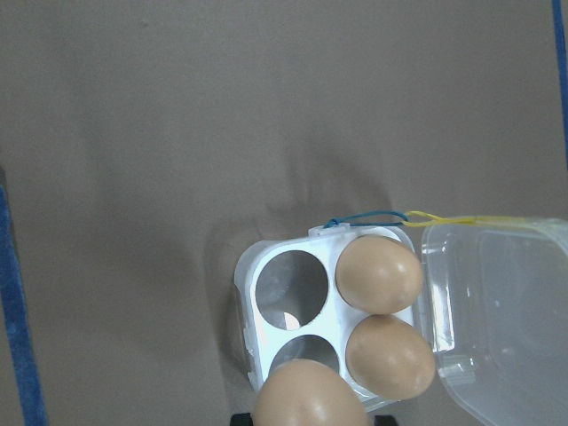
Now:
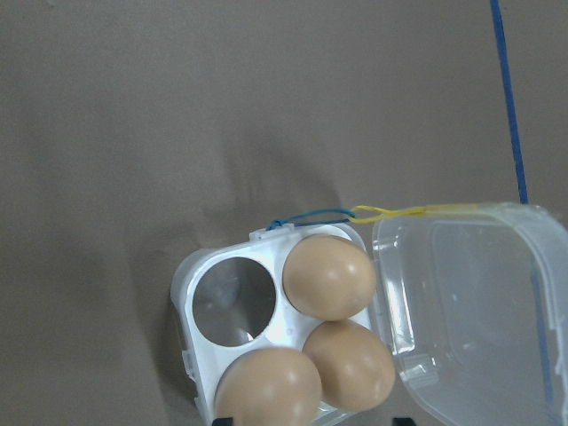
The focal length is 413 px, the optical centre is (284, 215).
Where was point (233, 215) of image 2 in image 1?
[292, 213]
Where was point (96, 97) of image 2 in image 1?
[179, 104]
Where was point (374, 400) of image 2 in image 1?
[414, 391]
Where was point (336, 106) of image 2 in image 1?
[392, 114]
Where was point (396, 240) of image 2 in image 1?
[444, 246]
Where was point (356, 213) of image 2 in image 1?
[409, 217]
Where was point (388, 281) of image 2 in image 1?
[433, 283]
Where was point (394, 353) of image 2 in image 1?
[434, 351]
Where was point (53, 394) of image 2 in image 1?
[133, 359]
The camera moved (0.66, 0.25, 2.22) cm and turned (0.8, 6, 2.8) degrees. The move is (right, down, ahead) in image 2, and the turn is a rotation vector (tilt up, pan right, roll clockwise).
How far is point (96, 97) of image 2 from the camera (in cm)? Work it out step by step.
Same point in image 1: (179, 104)
Lens distortion: small
Corrected for the turn = (179, 104) rotated by (-0.8, -6, -2.8) degrees = (127, 113)
Disparity in x = 127 - 96 = 31 px
Pixels from centre = 127 - 284 = -157 px
Depth = (focal length · move right - pixels from centre · move ahead) / disparity = (413 · 0.66 - (-157) · 2.22) / 31 = (272.58 - (-348.54)) / 31 = 621.12 / 31 = 20.0 cm
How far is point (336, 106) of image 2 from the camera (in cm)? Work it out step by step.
Same point in image 1: (392, 114)
Lens distortion: small
Corrected for the turn = (392, 114) rotated by (-0.8, -6, -2.8) degrees = (342, 118)
Disparity in y = 118 - 106 = 12 px
Pixels from centre = 118 - 215 = -97 px
Depth = (focal length · move down - pixels from centre · move ahead) / disparity = (413 · 0.25 - (-97) · 2.22) / 12 = (103.25 - (-215.34)) / 12 = 318.59 / 12 = 26.5 cm
